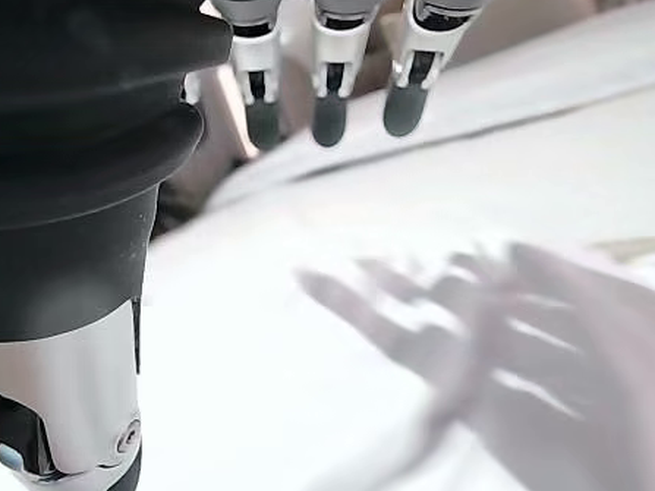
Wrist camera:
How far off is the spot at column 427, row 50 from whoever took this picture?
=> 15.6 centimetres.
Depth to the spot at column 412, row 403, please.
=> 23.2 centimetres.
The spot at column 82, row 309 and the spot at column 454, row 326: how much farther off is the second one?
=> 21.7 centimetres.
